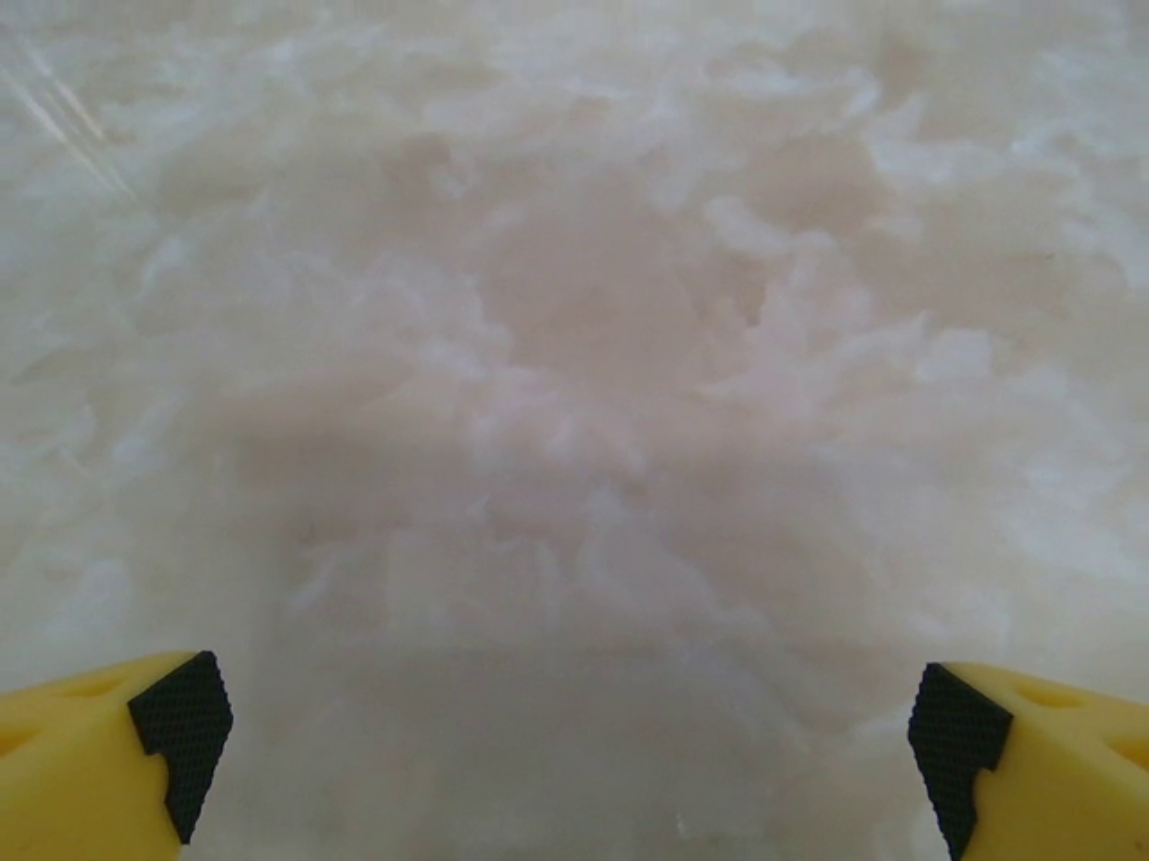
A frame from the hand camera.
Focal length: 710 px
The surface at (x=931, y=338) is 0 cm above the tabletop.
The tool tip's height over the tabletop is 5 cm.
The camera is 15 cm above the tabletop.
